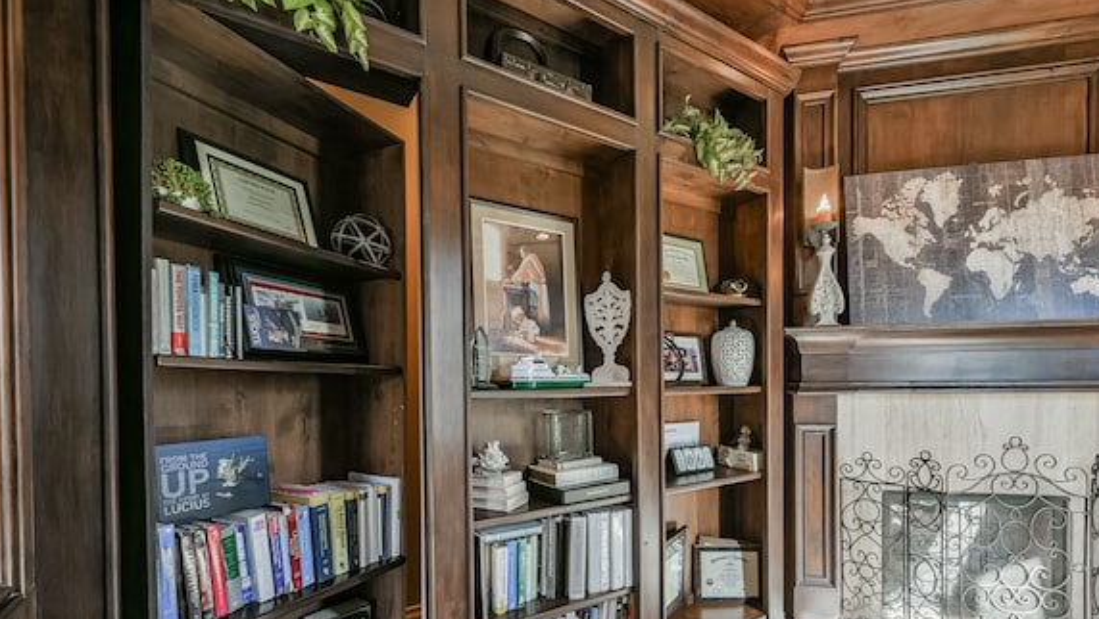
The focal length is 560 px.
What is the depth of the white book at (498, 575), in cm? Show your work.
Opposite edges: (499, 544), (499, 616)
Physical size ≈ 23.0 cm
Size in pixels = 616 − 544 = 72 px
Distance from the camera = focal length × physical size ÷ size in pixels = 560 × 23.0 ÷ 72 = 178.9 cm
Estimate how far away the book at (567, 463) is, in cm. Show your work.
Opposite edges: (530, 465), (604, 461)
Physical size ≈ 26.2 cm
Size in pixels = √((604 − 530)² + (465 − 461)²) = 74 px
Distance from the camera = focal length × physical size ÷ size in pixels = 560 × 26.2 ÷ 74 = 198.3 cm
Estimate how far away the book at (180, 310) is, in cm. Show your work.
Opposite edges: (178, 265), (179, 356)
Physical size ≈ 22.1 cm
Size in pixels = √((179 − 178)² + (356 − 265)²) = 91 px
Distance from the camera = focal length × physical size ÷ size in pixels = 560 × 22.1 ÷ 91 = 136.0 cm
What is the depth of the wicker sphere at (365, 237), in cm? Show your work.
Opposite edges: (329, 241), (392, 241)
Physical size ≈ 20.3 cm
Size in pixels = 392 − 329 = 63 px
Distance from the camera = focal length × physical size ÷ size in pixels = 560 × 20.3 ÷ 63 = 180.4 cm
